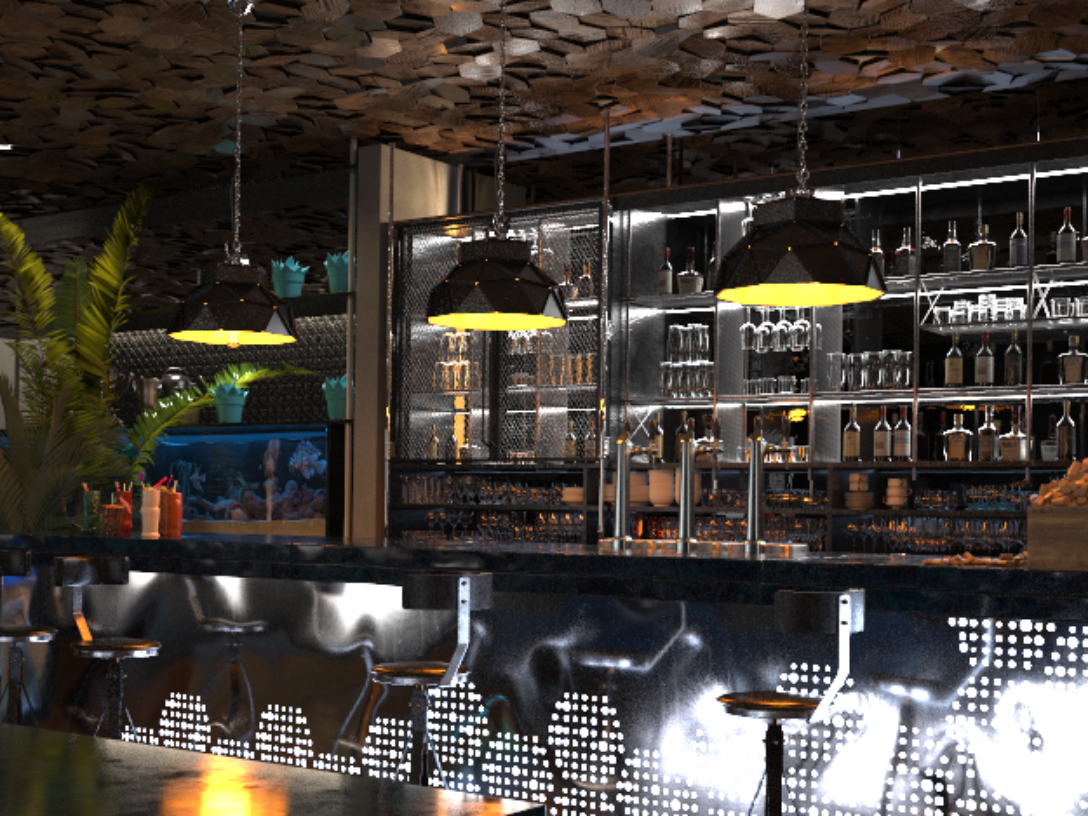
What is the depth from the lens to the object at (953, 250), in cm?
779.2
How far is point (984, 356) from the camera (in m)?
7.676
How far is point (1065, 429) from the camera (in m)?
7.386
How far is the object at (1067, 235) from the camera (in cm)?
746.7
